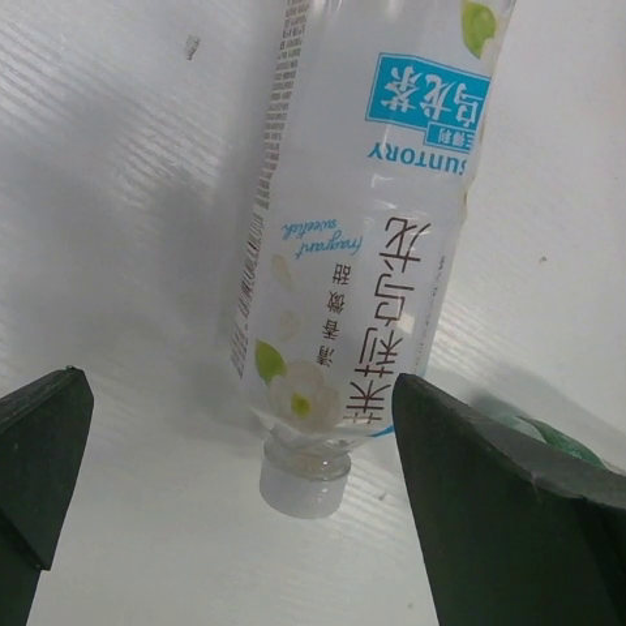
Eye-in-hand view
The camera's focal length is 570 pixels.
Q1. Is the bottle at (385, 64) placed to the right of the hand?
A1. yes

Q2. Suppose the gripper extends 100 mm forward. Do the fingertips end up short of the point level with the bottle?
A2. no

